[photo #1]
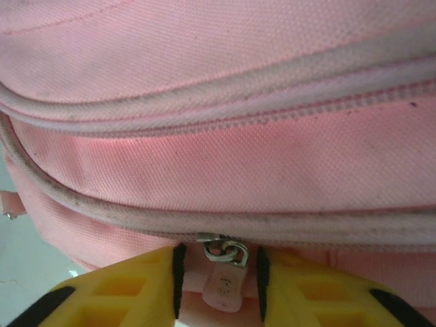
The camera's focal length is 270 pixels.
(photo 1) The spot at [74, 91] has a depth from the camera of seventy-eight millimetres.
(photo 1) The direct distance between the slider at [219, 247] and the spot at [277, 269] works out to eighteen millimetres.
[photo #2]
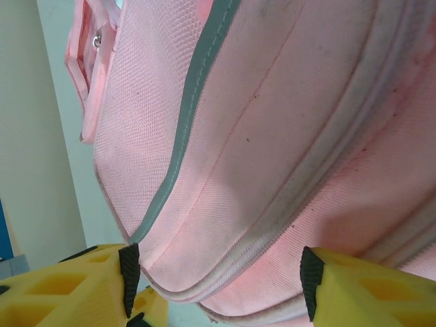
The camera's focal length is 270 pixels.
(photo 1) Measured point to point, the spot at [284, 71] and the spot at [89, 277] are seventy millimetres apart.
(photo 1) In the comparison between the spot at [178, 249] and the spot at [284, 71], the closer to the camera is the spot at [284, 71].
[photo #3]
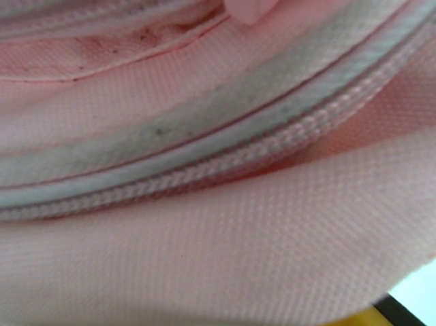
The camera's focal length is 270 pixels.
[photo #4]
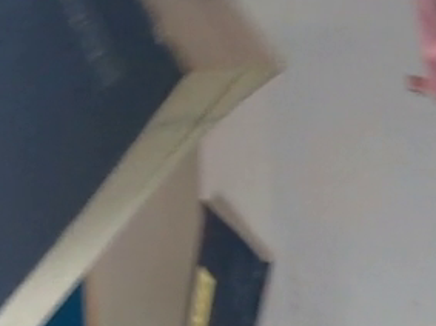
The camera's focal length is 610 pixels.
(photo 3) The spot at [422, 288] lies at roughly two hundred fourteen millimetres from the camera.
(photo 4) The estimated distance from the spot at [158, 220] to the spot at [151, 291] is eighty-seven millimetres.
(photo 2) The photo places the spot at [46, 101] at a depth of six hundred twenty-five millimetres.
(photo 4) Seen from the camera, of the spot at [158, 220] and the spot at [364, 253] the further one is the spot at [158, 220].
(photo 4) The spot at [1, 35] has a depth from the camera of one hundred twelve millimetres.
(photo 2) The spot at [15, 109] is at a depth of five hundred eighty-three millimetres.
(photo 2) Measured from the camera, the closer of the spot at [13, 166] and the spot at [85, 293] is the spot at [85, 293].
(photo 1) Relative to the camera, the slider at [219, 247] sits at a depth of eighty-one millimetres.
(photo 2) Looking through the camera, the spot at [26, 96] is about five hundred ninety-eight millimetres away.
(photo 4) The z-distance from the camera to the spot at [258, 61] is eighty-four millimetres.
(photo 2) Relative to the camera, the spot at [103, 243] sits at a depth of five hundred sixty millimetres.
